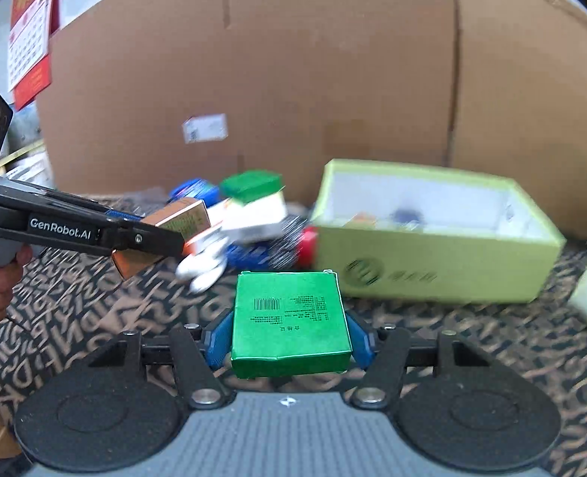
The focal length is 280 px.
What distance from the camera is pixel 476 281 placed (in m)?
0.240

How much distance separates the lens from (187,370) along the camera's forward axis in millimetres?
64

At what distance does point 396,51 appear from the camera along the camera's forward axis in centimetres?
30.4

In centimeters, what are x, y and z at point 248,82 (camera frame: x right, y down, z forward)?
(-6.7, -23.8, 37.5)

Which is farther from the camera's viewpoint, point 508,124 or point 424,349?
point 508,124

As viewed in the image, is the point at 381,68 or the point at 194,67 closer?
the point at 381,68

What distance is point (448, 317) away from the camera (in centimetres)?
24.7

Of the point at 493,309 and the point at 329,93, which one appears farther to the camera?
the point at 329,93

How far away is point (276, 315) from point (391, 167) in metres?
0.295

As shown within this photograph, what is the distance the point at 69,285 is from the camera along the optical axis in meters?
0.292

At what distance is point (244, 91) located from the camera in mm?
384

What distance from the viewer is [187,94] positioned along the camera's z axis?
1.316 ft

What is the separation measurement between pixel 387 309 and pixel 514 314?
16.0 cm

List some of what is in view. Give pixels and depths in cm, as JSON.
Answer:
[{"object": "flat green box", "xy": [289, 323], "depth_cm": 12.1}]

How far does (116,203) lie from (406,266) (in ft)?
1.841

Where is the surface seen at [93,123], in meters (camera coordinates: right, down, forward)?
(-0.440, -0.261, 0.464)

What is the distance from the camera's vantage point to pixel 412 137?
1.215 ft

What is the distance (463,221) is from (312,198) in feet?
0.812
